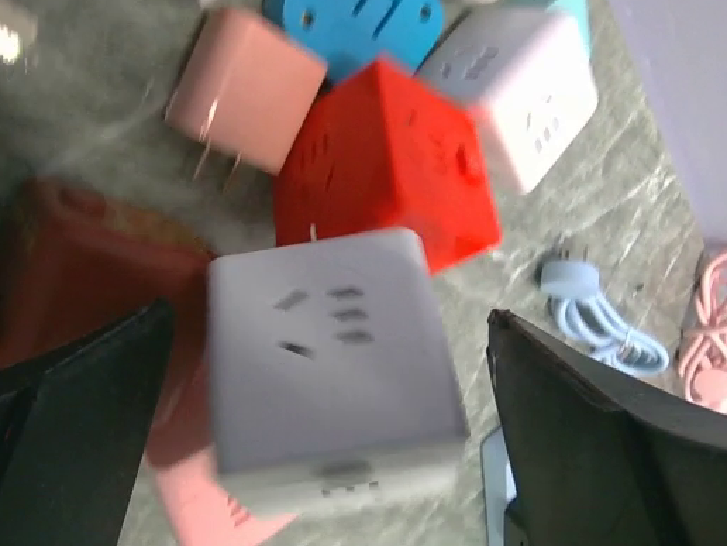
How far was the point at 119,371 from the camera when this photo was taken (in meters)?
0.12

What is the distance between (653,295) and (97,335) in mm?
517

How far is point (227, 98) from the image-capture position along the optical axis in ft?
0.57

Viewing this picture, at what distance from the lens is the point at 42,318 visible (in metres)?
0.14

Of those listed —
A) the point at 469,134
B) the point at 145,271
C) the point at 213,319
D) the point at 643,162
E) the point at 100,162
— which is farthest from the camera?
the point at 643,162

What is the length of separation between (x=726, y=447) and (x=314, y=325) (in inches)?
3.12

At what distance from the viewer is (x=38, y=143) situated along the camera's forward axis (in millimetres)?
169

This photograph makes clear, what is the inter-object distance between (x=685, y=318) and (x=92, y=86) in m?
0.61

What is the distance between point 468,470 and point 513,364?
0.33 meters

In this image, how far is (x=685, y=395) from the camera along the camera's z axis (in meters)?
0.64

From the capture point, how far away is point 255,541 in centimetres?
20.9

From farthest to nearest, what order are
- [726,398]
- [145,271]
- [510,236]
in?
[726,398] → [510,236] → [145,271]

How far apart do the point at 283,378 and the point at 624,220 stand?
1.268 ft

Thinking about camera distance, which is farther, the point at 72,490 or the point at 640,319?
the point at 640,319

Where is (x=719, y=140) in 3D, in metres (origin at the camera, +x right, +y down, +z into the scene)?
(0.254, -0.095, 0.394)

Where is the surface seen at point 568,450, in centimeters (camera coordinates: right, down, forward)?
(3.5, 3.0, 9.5)

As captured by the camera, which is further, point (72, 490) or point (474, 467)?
point (474, 467)

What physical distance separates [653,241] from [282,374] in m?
0.45

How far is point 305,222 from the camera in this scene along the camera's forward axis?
0.19 m

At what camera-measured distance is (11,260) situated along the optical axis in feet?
0.48

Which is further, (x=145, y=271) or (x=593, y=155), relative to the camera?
(x=593, y=155)

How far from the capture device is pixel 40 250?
135mm

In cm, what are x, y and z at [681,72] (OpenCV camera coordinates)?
(20.3, -12.8, 35.0)
